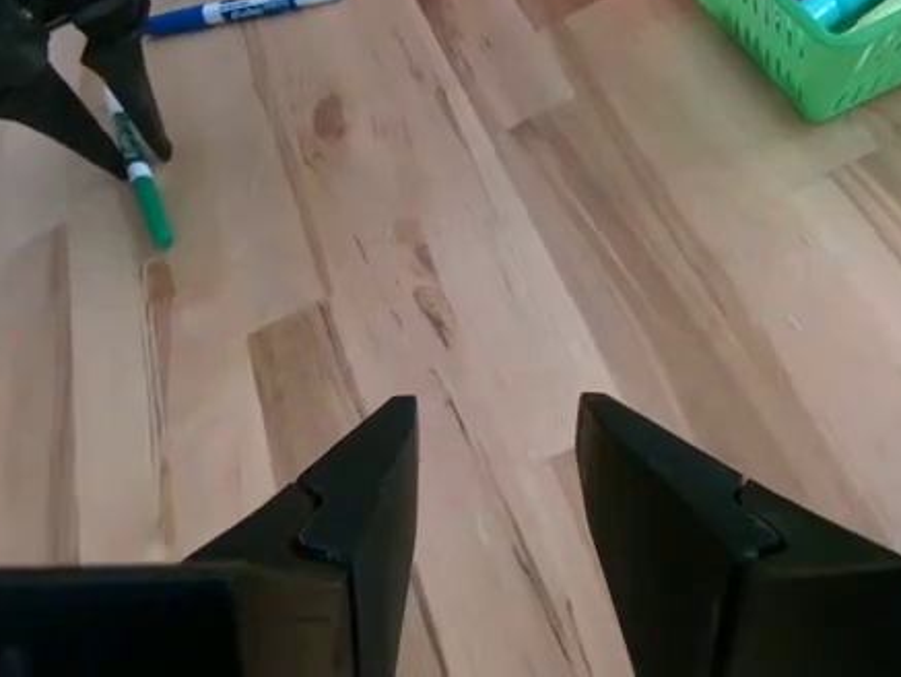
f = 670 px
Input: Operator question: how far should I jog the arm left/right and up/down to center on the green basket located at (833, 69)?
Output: 119 millimetres to the right, 52 millimetres up
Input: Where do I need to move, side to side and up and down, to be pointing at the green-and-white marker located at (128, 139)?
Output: 180 millimetres to the left, 13 millimetres up
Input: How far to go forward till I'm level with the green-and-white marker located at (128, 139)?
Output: approx. 273 millimetres
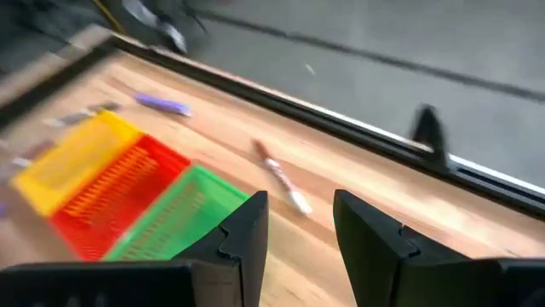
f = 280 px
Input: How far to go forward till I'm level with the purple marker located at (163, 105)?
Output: approx. 386 millimetres
